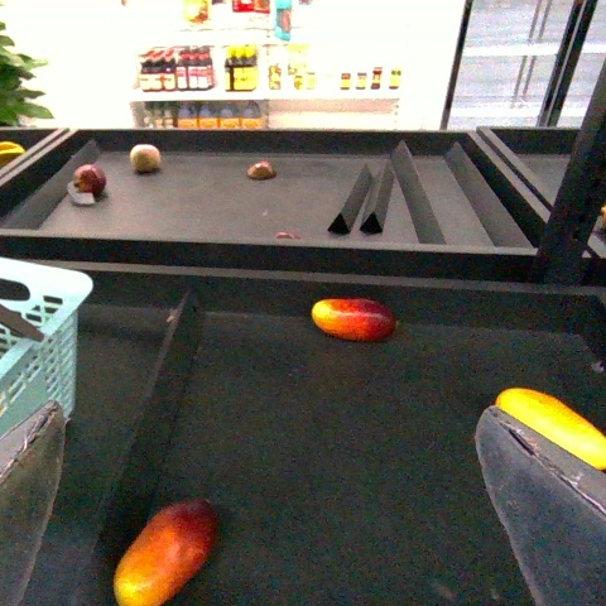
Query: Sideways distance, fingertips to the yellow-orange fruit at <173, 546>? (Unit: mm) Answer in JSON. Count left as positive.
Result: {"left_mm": 59}
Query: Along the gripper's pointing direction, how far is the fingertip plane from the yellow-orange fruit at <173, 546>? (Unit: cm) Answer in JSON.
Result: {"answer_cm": 20.8}
